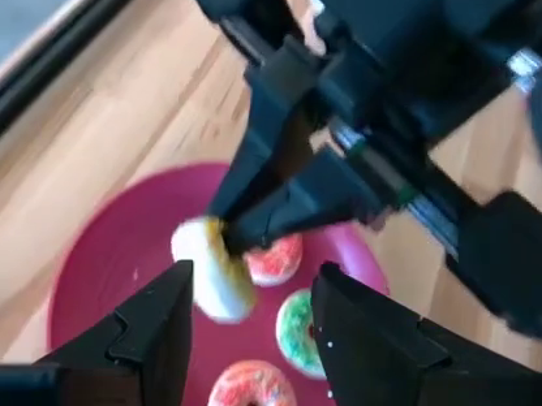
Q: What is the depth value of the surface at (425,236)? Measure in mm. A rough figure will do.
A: 324 millimetres
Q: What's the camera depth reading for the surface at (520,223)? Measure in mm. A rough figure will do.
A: 131 millimetres
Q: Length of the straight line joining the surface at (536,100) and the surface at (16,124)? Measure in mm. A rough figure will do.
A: 451 millimetres
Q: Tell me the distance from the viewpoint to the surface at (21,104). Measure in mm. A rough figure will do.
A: 292 millimetres
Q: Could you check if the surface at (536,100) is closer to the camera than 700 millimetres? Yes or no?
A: yes
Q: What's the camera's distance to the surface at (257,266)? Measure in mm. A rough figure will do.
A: 261 millimetres
